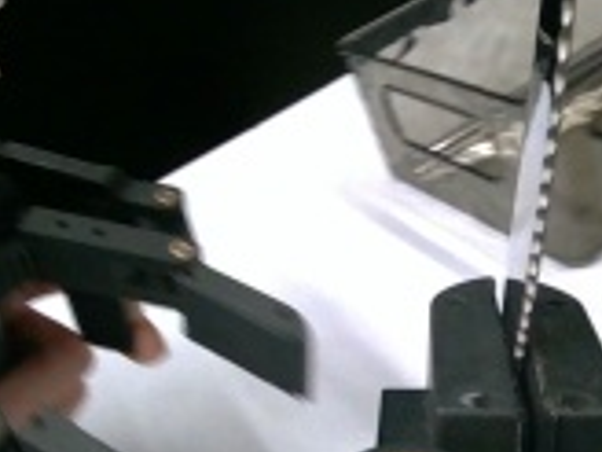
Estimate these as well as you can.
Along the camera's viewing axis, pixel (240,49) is 104.2 cm out.
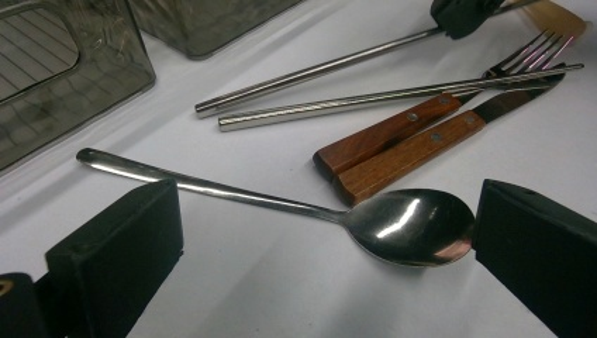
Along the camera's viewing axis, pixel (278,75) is 20.1 cm out.
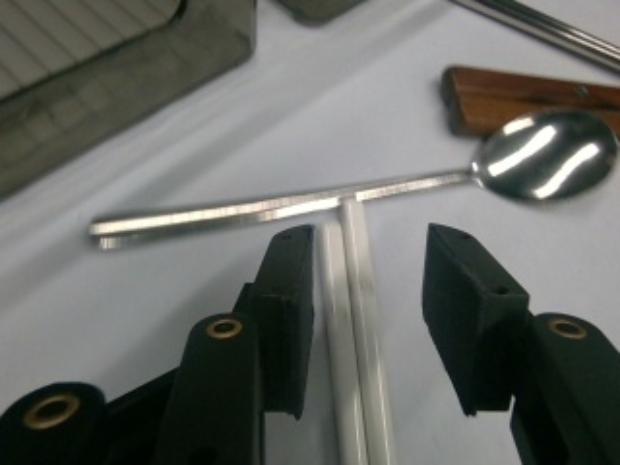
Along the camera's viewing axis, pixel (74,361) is 11.4 cm out.
